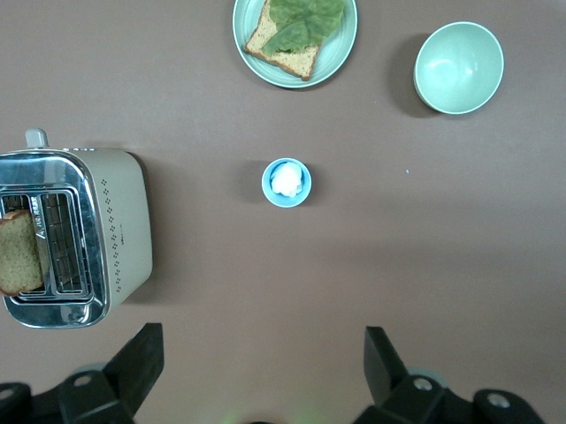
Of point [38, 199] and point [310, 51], point [310, 51] is lower.
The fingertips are 0.466 m off the table.
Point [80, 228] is 0.182 m above the table.
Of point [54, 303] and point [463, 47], point [54, 303] is higher.
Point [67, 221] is 0.176 m above the table.
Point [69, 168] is 0.184 m above the table.
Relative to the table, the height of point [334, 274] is 0.000 m.
